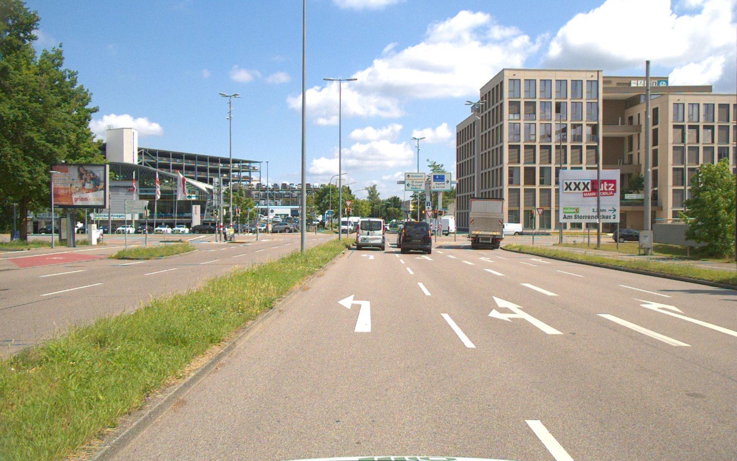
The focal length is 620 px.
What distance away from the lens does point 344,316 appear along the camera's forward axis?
415 inches

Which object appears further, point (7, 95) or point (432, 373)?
point (7, 95)

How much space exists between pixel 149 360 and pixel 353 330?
153 inches

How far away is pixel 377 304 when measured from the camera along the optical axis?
40.4 ft

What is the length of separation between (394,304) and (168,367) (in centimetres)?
701

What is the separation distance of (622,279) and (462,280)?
5.16 meters

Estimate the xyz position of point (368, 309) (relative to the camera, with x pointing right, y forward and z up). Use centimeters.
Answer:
(-12, 1152, -147)

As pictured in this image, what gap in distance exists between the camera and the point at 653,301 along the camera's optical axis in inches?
519

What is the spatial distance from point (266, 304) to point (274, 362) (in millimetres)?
3717

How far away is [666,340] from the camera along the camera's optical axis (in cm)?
858

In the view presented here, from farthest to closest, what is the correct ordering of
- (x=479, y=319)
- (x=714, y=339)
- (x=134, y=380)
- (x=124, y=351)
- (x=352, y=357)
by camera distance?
(x=479, y=319)
(x=714, y=339)
(x=352, y=357)
(x=124, y=351)
(x=134, y=380)

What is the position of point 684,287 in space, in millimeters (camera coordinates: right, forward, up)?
(8182, 16339, -1532)

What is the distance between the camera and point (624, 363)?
7102 mm

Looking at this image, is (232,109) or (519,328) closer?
(519,328)

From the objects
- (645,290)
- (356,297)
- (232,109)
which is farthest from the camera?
(232,109)

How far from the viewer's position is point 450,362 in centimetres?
715

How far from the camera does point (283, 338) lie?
8.49 m

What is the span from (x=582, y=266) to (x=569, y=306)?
13.9 m

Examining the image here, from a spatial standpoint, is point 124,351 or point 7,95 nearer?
point 124,351

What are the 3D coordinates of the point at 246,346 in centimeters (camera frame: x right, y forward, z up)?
(-164, 789, -145)

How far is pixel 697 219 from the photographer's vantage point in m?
29.8

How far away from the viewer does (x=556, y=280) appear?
18130 mm

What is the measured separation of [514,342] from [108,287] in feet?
37.1
